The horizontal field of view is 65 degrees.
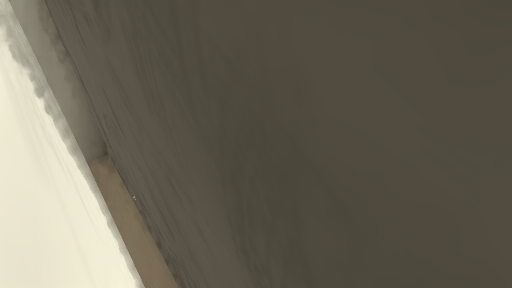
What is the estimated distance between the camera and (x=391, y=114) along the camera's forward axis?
206mm

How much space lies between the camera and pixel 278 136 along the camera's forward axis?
332 millimetres

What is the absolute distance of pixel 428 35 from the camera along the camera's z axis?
16.7 cm

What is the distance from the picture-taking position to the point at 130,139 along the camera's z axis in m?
1.301

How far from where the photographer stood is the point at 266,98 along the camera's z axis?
0.323 meters

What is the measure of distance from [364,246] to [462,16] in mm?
179

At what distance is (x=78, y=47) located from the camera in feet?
5.108

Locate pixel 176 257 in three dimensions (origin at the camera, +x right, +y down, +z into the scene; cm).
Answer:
(-31.7, 45.2, 161.1)

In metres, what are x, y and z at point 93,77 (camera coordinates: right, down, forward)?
(-0.614, -0.251, 1.528)

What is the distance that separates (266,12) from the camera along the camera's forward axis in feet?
0.884

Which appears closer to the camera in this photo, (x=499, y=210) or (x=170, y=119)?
(x=499, y=210)

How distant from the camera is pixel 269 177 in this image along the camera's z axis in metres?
0.387

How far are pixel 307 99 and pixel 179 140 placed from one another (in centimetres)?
43.0

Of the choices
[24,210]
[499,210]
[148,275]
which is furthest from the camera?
[148,275]

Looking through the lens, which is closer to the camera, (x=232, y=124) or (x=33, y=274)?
(x=33, y=274)

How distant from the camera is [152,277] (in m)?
2.322

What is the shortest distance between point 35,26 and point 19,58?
204.0 cm

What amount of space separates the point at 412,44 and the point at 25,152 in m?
0.170

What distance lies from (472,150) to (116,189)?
2.822 meters

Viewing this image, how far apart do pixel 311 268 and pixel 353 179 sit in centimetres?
16.1

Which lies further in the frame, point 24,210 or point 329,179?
point 329,179

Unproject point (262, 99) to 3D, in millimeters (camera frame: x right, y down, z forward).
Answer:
(5, -36, 330)

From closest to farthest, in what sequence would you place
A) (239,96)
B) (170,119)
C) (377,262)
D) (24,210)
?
1. (24,210)
2. (377,262)
3. (239,96)
4. (170,119)
